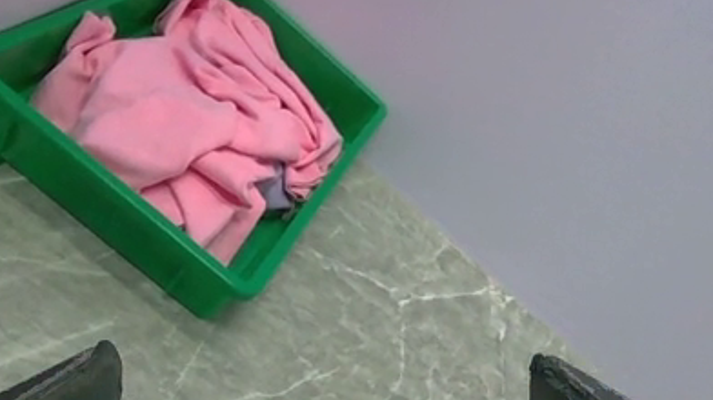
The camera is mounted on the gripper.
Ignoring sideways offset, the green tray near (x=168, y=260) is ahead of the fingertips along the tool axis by 0.246 m.
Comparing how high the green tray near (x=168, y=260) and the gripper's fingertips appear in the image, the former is higher.
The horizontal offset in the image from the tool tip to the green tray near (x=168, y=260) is 0.125 m to the left.
